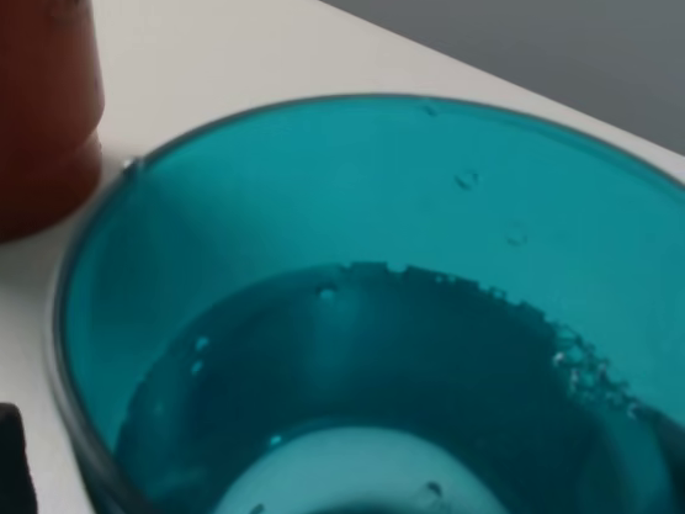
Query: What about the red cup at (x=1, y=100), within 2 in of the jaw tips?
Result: No.
